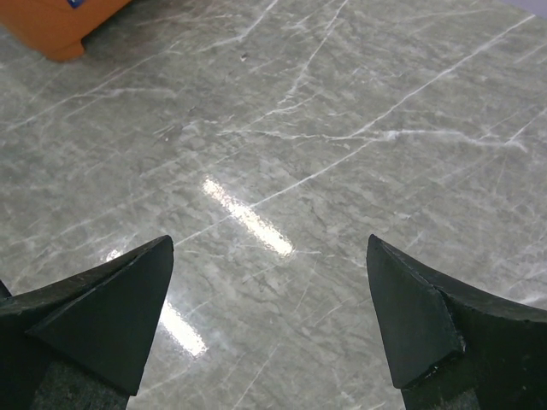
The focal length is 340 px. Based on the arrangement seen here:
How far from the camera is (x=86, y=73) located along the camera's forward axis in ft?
1.636

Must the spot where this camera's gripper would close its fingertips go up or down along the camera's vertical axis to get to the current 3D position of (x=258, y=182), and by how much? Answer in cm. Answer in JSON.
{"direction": "up", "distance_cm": 4.3}

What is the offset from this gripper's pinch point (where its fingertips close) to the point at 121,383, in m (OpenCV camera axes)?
(-0.043, 0.037, -0.047)

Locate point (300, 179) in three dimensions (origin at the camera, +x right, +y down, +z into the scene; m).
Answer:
(0.024, -0.028, 0.396)

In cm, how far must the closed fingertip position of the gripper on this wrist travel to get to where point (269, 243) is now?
22.4

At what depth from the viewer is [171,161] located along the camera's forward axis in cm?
42.5

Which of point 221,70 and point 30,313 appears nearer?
point 30,313

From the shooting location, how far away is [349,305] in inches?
13.35

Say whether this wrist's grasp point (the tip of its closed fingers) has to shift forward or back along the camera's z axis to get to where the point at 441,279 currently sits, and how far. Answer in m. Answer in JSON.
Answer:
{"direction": "back", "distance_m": 0.053}

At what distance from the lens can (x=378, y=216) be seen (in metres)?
0.369

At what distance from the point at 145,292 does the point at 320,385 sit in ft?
0.840

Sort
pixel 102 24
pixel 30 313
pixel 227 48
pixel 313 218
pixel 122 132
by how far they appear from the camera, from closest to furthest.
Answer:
pixel 30 313 < pixel 313 218 < pixel 122 132 < pixel 227 48 < pixel 102 24

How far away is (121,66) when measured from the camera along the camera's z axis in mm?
496

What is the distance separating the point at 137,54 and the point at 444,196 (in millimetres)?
471

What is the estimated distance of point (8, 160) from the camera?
456 mm

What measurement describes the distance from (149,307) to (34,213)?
396 mm

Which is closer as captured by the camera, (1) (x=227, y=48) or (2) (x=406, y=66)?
(2) (x=406, y=66)

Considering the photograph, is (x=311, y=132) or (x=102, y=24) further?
(x=102, y=24)

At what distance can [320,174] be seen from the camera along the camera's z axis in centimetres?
39.5

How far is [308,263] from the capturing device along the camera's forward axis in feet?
1.177

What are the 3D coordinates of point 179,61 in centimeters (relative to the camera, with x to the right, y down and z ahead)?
(-14.7, -20.6, 48.6)

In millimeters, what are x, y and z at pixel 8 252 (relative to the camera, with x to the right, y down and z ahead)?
(-329, 60, 403)

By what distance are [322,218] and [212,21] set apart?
1.167 feet

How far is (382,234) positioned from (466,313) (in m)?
0.300

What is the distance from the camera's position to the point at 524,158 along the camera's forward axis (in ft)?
1.231

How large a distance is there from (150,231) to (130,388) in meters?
0.303

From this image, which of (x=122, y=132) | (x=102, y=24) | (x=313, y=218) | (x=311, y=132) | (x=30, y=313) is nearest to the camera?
(x=30, y=313)
